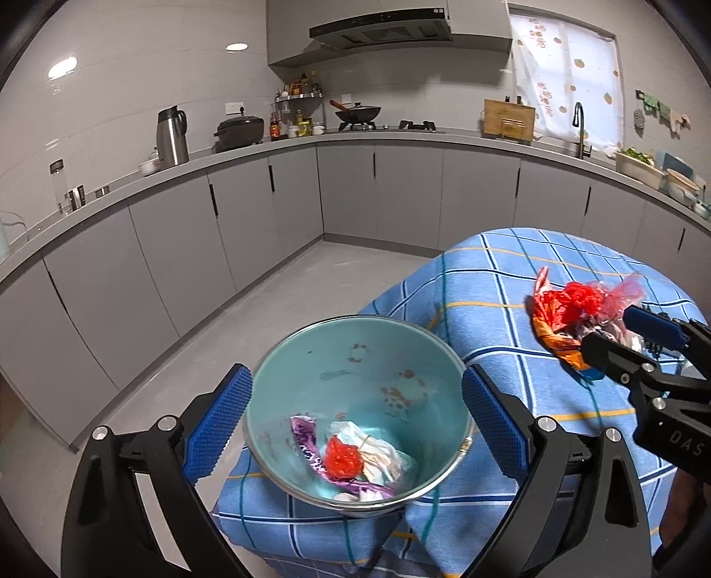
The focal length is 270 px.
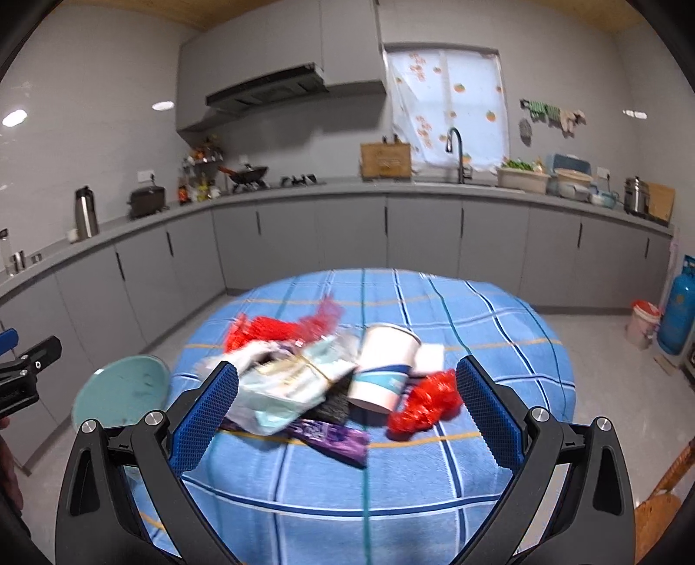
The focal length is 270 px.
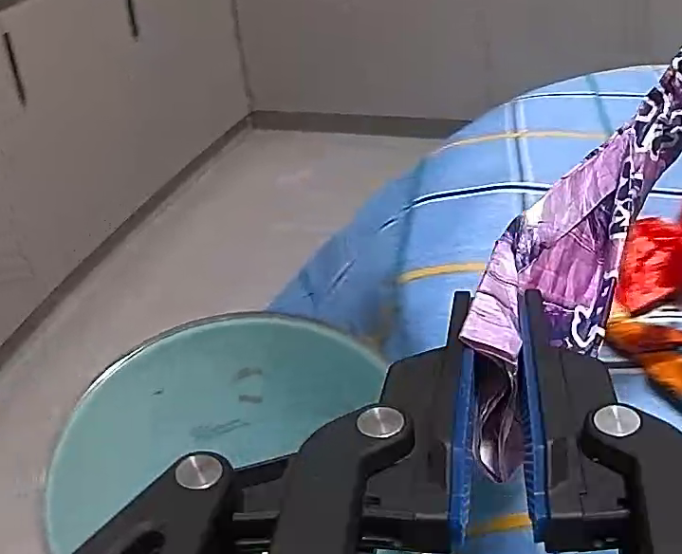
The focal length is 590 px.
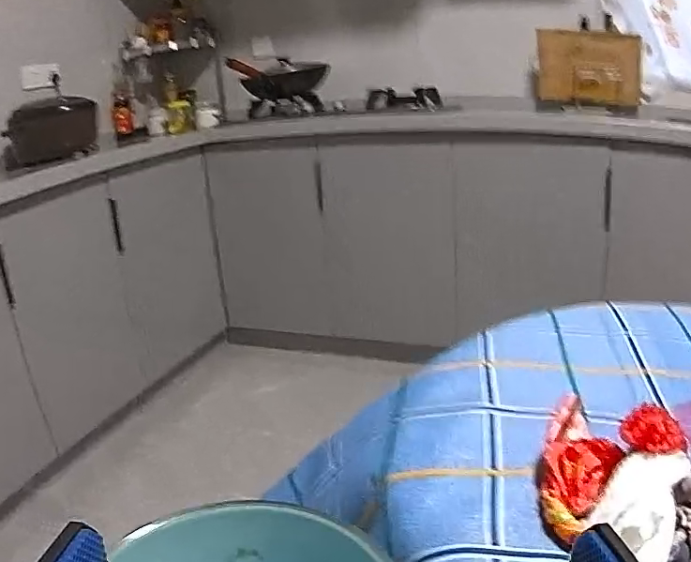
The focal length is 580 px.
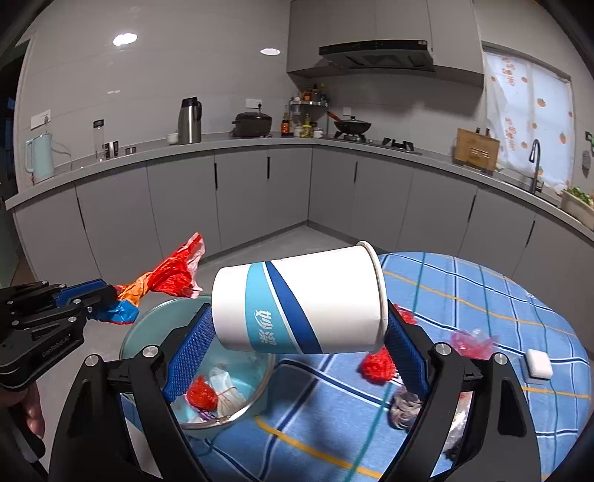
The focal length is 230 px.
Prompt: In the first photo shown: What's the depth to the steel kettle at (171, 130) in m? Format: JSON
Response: {"answer_m": 0.76}

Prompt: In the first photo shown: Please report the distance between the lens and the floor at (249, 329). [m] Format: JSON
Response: {"answer_m": 1.22}

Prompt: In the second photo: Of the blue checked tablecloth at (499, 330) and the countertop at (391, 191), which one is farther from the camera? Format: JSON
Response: {"answer": "countertop"}

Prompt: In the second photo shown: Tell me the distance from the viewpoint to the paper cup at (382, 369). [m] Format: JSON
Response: {"answer_m": 0.27}

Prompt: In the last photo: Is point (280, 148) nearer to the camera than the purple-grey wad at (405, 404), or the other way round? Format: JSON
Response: {"answer": "purple-grey wad at (405, 404)"}

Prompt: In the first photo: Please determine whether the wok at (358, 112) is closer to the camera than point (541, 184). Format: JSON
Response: {"answer": false}

